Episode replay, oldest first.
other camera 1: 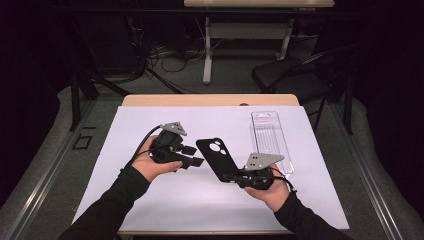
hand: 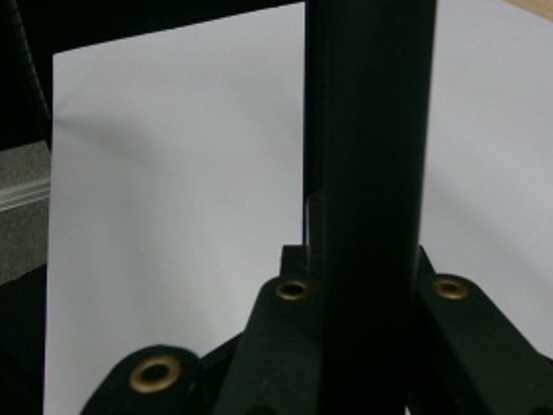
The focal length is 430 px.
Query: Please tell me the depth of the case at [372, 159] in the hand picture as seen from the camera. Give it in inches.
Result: 2.1 inches
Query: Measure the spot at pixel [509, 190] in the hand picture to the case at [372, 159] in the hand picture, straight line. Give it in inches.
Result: 9.7 inches
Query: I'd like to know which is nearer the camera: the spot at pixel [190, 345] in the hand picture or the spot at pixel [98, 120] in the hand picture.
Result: the spot at pixel [190, 345] in the hand picture
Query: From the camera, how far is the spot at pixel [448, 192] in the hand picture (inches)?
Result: 10.3 inches
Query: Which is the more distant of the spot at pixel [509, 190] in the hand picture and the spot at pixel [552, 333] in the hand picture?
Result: the spot at pixel [509, 190] in the hand picture
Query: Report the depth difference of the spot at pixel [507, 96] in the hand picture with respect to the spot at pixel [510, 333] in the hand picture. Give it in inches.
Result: 10.6 inches
